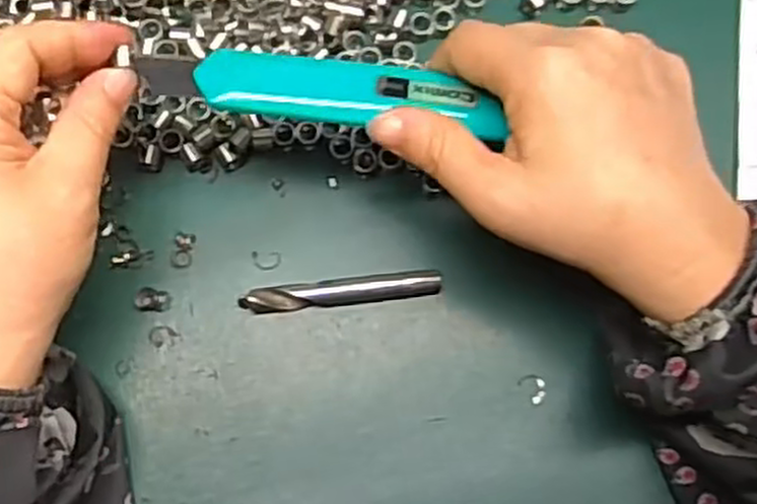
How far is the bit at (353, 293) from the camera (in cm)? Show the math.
Endpoints: (238, 304), (442, 283)
True size: about 8.2 cm
Apparent size = sqrt((442 - 238)^2 + (304 - 283)^2) = 205 px
Focal length: about 800 px
Distance from the camera = focal length * true size / apparent size = 800 * 8.2 / 205 = 32.0 cm
